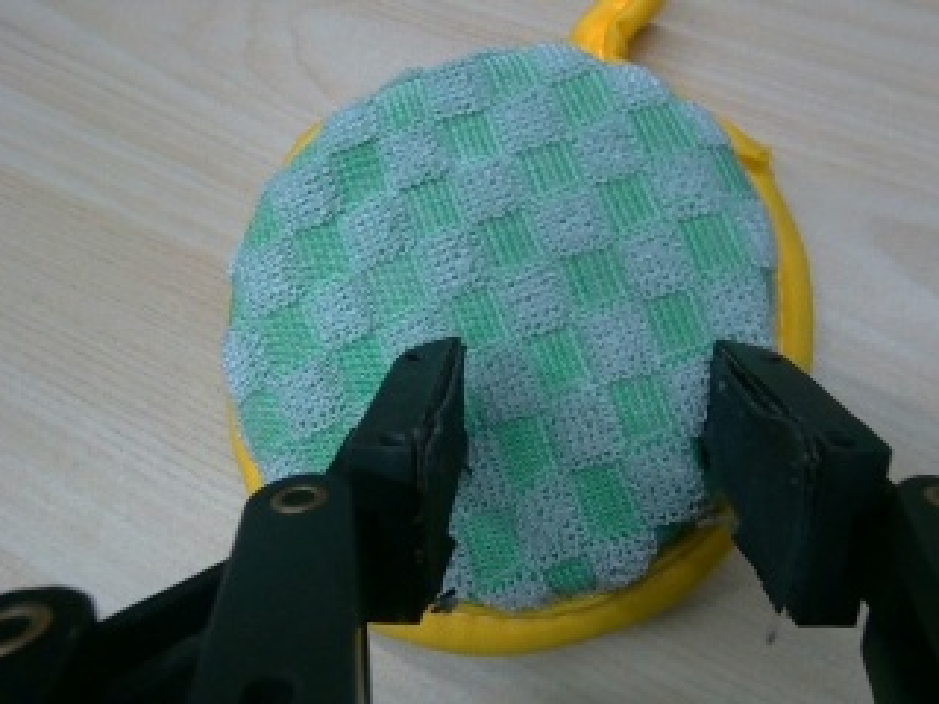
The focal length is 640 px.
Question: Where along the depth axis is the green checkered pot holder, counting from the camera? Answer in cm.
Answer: 11.7 cm.

